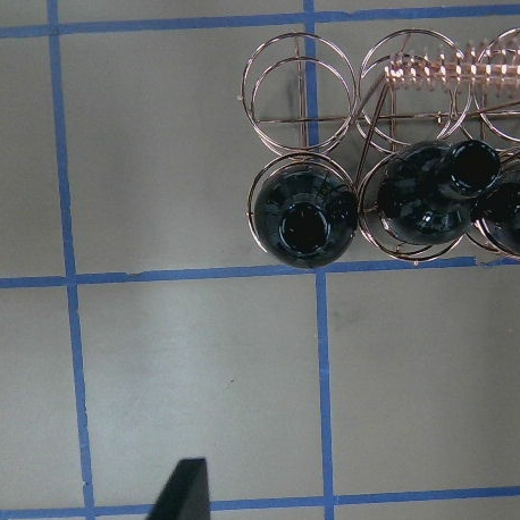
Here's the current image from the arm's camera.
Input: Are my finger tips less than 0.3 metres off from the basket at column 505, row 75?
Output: yep
